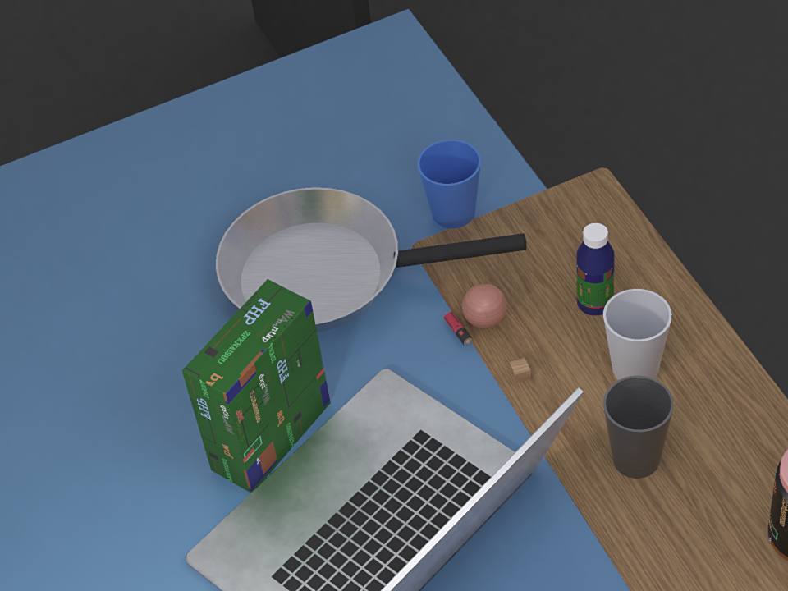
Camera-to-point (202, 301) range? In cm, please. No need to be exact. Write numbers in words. Two hundred twenty-nine centimetres.
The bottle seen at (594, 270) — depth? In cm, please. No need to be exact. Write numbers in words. Two hundred fifteen centimetres.
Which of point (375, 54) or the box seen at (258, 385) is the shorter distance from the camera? The box seen at (258, 385).
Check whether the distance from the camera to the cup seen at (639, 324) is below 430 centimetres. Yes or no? Yes.
